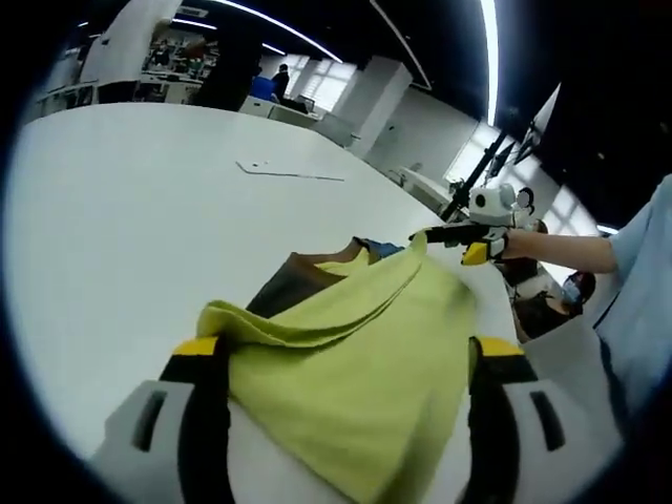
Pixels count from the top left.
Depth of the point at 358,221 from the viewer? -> approx. 0.39 metres
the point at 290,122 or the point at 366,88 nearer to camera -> the point at 290,122
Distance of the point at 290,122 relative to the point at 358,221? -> approx. 2.68 metres
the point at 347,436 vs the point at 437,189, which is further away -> the point at 437,189
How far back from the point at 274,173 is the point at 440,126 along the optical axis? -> approx. 3.73 metres
